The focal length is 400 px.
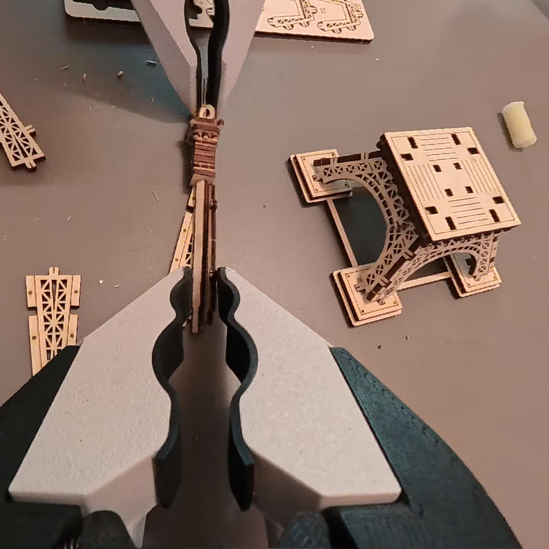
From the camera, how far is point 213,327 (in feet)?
0.500

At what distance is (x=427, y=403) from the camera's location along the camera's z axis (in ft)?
0.576

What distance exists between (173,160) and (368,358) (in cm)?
11.9

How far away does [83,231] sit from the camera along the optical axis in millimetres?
146

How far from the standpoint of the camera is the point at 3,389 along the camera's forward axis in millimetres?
116

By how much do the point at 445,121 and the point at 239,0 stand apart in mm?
140

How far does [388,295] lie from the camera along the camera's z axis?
176 mm

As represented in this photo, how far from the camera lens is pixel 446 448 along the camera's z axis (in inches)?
2.96

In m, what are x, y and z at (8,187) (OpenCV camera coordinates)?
(-0.104, -0.034, 0.141)

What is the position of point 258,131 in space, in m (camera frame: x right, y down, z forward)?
(-0.010, -0.067, 0.196)

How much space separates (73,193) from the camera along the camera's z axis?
150 millimetres

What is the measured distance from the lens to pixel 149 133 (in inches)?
6.85

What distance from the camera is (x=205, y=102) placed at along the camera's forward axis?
18.2 cm

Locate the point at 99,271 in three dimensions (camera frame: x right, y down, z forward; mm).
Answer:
(-68, -1, 143)
